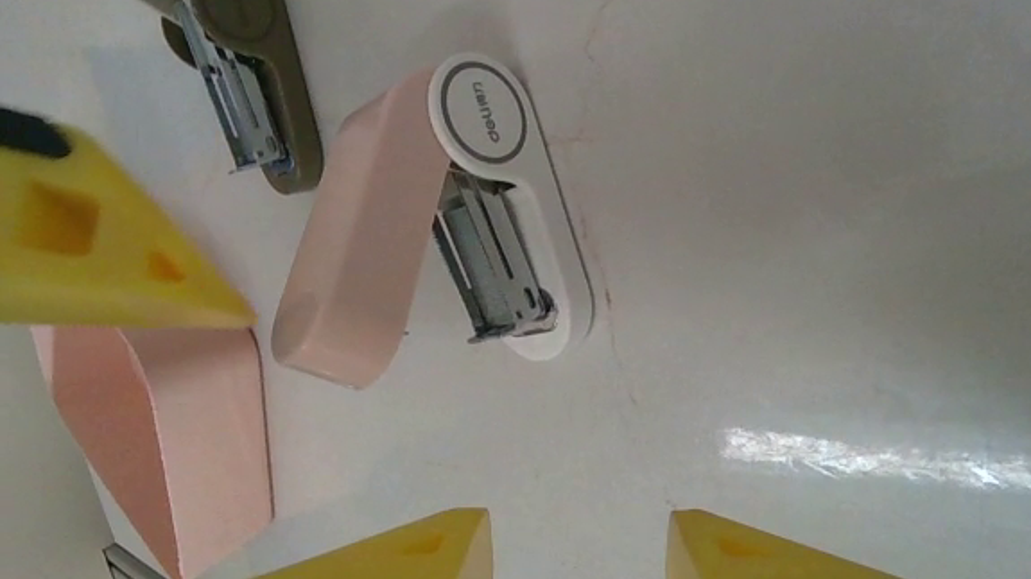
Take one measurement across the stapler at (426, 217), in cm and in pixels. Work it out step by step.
Actual size ≈ 5.3 cm
Edges: (303, 236), (562, 198)
Size in the image = √((562 − 303)² + (236 − 198)²) = 262 px
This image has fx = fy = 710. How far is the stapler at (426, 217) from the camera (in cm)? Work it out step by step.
Depth = focal length × actual size ÷ size in the image = 710 × 5.3 ÷ 262 = 14.4 cm
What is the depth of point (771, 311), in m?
0.126
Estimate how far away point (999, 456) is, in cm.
10.6
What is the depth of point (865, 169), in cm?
10.8
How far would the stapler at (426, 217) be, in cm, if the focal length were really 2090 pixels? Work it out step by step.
Depth = focal length × actual size ÷ size in the image = 2090 × 5.3 ÷ 262 = 42.3 cm
